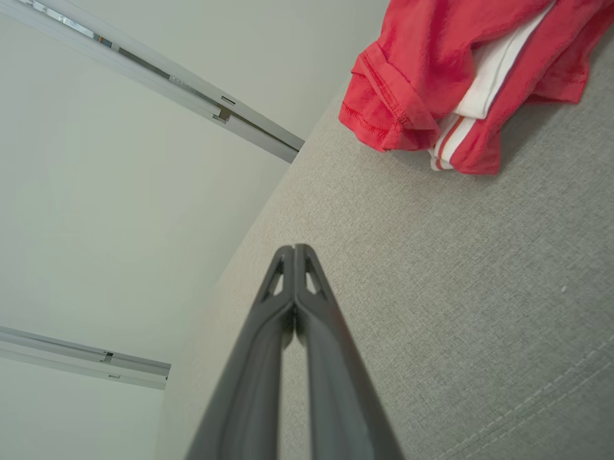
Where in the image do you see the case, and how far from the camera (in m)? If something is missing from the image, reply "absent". absent
